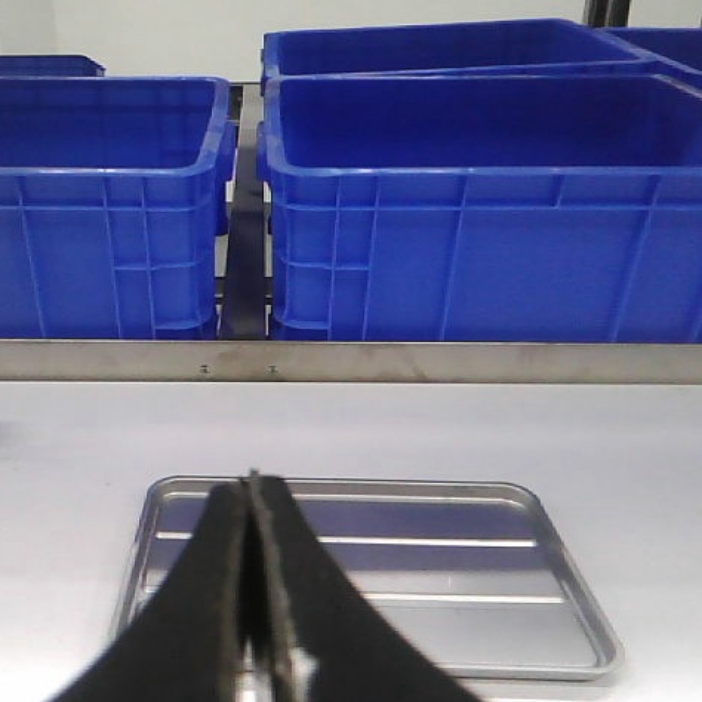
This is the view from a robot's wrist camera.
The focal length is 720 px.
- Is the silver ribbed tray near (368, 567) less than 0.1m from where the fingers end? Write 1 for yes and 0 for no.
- 0
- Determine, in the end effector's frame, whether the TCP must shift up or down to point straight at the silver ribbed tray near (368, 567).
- down
